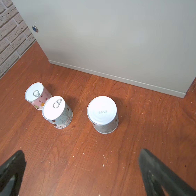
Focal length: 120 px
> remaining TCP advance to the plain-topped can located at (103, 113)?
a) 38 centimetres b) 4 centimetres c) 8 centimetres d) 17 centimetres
d
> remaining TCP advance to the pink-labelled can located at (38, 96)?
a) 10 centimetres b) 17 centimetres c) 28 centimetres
c
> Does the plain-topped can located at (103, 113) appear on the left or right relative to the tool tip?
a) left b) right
b
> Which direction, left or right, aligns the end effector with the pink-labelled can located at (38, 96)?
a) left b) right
a
